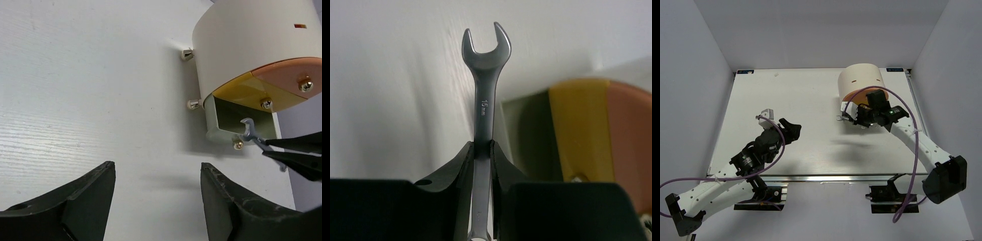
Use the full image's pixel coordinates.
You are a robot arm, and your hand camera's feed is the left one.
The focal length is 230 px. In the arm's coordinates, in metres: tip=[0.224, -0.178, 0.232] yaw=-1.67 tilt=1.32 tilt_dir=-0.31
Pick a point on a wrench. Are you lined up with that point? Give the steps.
Wrench: pixel (252, 132)
Going straight down, the gripper lands at: (62, 196)
Offset right in the picture: about 0.180 m
Offset up in the picture: about 0.081 m
Picture right, in the arm's axes = (cos(yaw), sin(yaw)) = (cos(-1.67), sin(-1.67)) = (-0.099, -0.995)
Picture up, in the arm's axes = (-sin(yaw), cos(yaw)) = (0.995, -0.099)
Move = offset right * picture right + offset up * picture up = 0.180 * (-0.099, -0.995) + 0.081 * (0.995, -0.099) = (0.063, -0.187) m
New position = tip + move = (0.224, -0.178) + (0.063, -0.187) = (0.287, -0.365) m
Length of the move = sqrt(0.063^2 + (-0.187)^2) = 0.197 m
Lined up (within 0.02 m)? 0.197 >= 0.02, so no
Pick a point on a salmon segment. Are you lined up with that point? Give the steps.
Salmon segment: pixel (297, 75)
Going straight down, the gripper lands at: (62, 196)
Offset right in the picture: about 0.273 m
Offset up in the picture: about 0.192 m
Picture right, in the arm's axes = (cos(yaw), sin(yaw)) = (cos(-1.67), sin(-1.67)) = (-0.099, -0.995)
Picture up, in the arm's axes = (-sin(yaw), cos(yaw)) = (0.995, -0.099)
Move = offset right * picture right + offset up * picture up = 0.273 * (-0.099, -0.995) + 0.192 * (0.995, -0.099) = (0.164, -0.291) m
New position = tip + move = (0.224, -0.178) + (0.164, -0.291) = (0.388, -0.469) m
Length of the move = sqrt(0.164^2 + (-0.291)^2) = 0.334 m
Lined up (within 0.02 m)? 0.334 >= 0.02, so no
